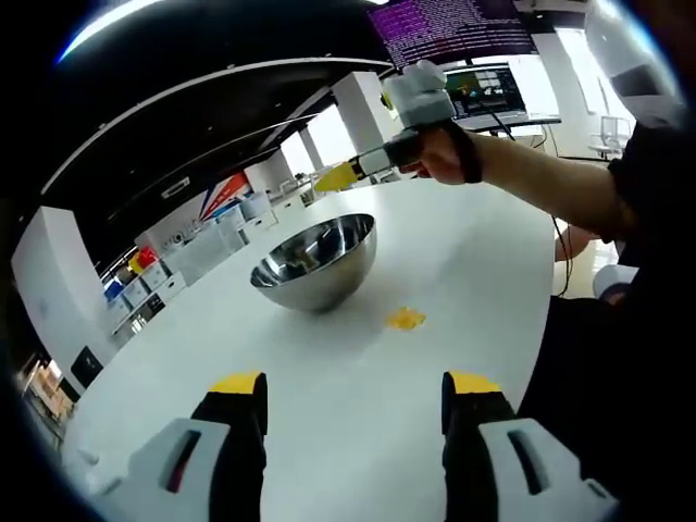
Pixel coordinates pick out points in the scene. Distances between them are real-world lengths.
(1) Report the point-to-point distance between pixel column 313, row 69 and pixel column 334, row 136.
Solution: 234.1 cm
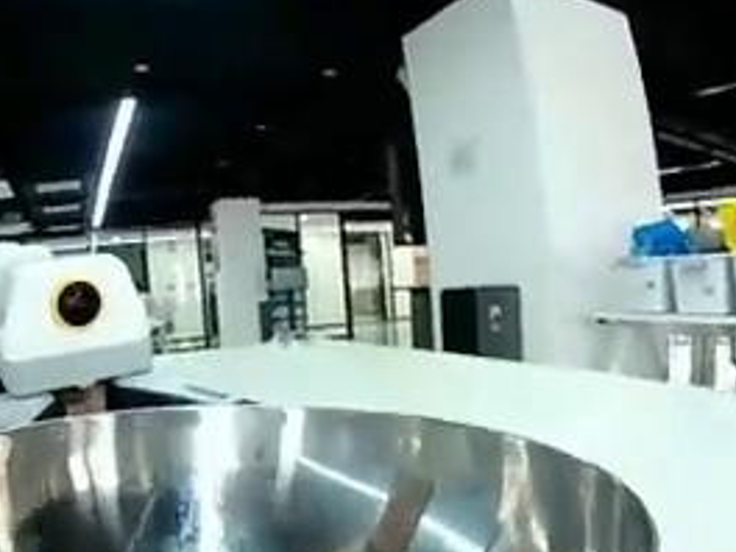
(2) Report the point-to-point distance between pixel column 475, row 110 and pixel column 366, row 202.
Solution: 323.1 cm
